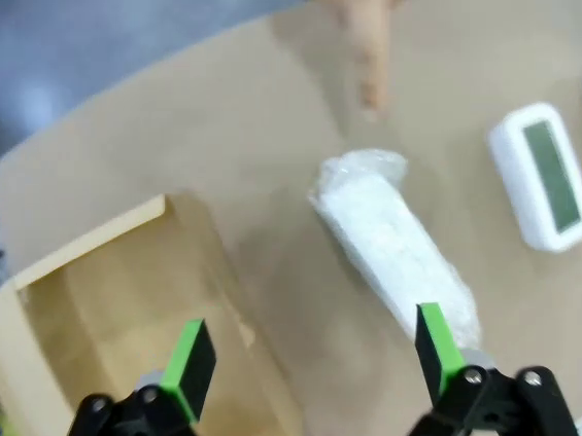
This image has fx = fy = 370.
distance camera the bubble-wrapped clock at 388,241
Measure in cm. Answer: 27.0cm
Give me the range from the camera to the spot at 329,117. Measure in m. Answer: 0.352m
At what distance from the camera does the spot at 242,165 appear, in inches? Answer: 14.0in
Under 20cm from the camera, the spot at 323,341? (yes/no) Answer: No
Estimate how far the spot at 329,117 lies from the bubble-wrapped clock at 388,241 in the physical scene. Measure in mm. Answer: 145mm
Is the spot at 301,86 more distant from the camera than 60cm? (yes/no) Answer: No
